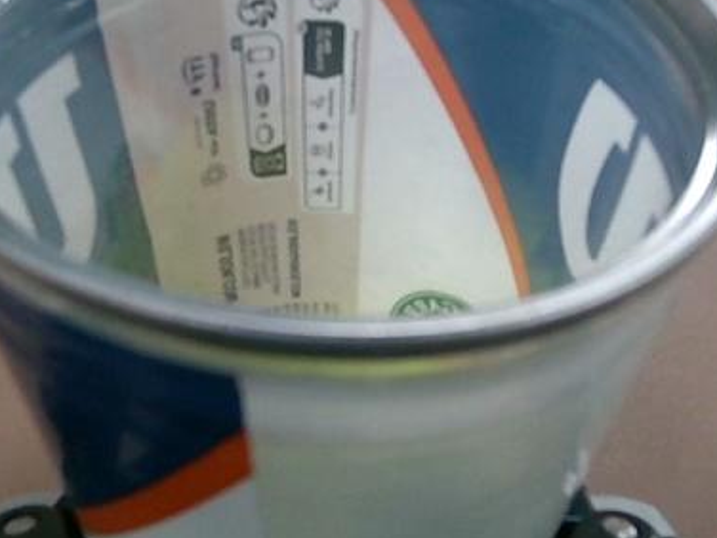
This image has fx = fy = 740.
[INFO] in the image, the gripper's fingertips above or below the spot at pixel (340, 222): Below
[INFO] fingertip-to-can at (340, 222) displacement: Right 1 millimetre, up 55 millimetres and forward 4 millimetres
